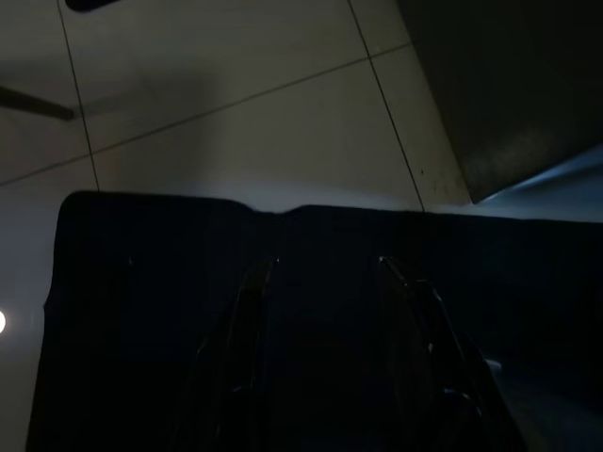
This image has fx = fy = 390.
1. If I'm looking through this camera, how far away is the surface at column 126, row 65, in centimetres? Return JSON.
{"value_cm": 81.5}
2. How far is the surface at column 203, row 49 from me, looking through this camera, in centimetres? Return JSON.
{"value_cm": 79.9}
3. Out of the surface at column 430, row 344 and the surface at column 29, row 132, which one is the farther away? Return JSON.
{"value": "surface at column 29, row 132"}
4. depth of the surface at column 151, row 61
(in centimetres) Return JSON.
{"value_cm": 81.1}
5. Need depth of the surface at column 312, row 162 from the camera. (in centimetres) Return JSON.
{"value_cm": 71.8}
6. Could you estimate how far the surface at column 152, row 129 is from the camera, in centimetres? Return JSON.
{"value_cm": 78.4}
